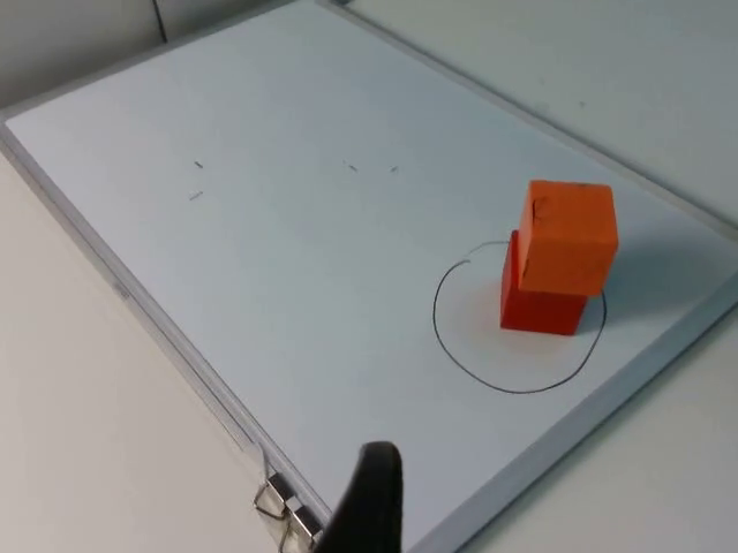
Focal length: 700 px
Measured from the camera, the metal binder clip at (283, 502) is forty-two centimetres away.
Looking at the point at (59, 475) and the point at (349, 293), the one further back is the point at (349, 293).
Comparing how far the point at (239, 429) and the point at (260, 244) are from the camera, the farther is the point at (260, 244).
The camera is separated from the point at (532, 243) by forty-two centimetres.
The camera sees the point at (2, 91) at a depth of seventy-two centimetres.
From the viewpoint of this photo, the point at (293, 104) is sixty-nine centimetres away.
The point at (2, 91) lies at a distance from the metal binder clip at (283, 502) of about fifty-five centimetres.
